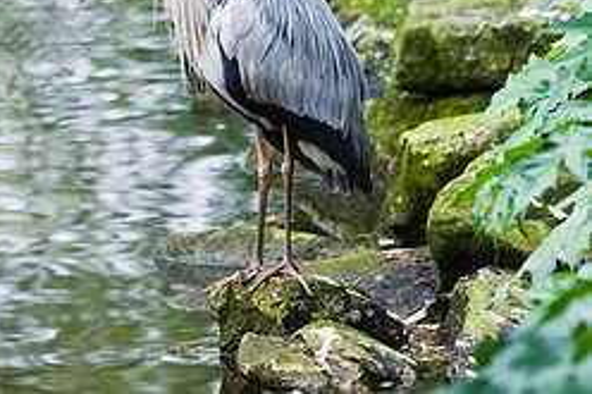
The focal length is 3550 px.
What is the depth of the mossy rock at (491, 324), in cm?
1071.9
